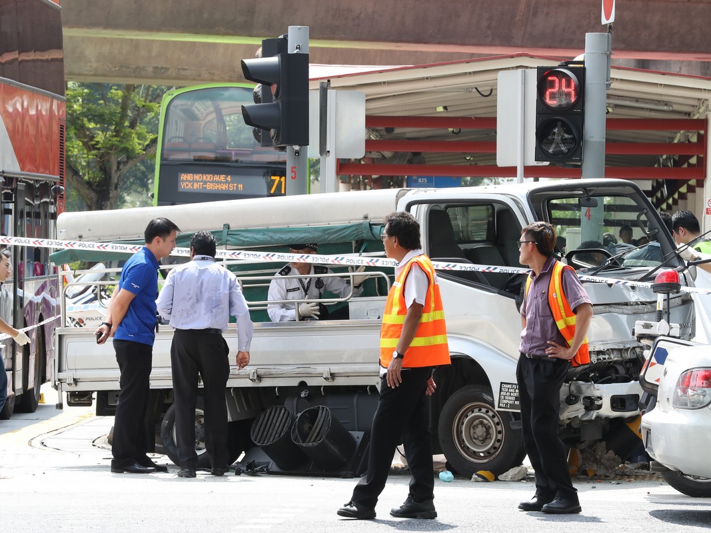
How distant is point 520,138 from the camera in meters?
20.2

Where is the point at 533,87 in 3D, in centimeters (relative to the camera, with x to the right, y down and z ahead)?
(156, -156, 2027)

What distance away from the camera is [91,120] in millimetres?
72685

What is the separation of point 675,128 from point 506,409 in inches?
851

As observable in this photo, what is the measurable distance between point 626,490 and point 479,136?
32.4m

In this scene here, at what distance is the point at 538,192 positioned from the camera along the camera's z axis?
17.3 metres

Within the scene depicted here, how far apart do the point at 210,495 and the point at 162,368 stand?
164 inches

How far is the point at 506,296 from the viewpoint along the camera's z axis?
16.8m

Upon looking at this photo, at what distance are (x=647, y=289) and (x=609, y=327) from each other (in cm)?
67

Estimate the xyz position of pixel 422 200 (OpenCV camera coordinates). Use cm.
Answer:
(51, -50, 1765)

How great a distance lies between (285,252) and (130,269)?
6.63 ft

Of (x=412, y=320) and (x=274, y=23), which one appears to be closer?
(x=412, y=320)

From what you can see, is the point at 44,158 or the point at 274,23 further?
the point at 274,23

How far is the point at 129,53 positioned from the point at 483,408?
36.1 metres

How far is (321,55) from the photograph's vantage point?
173 ft

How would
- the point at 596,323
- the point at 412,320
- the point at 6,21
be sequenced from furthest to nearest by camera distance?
the point at 6,21 → the point at 596,323 → the point at 412,320

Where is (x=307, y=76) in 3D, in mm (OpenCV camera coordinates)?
(-426, -1689, 20597)

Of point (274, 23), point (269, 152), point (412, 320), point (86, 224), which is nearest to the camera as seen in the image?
point (412, 320)

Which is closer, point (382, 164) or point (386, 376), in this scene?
point (386, 376)

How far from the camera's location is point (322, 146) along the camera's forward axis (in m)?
22.1

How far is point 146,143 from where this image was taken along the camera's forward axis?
76300mm

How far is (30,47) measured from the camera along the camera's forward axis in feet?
86.6

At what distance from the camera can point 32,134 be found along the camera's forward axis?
26.3 metres
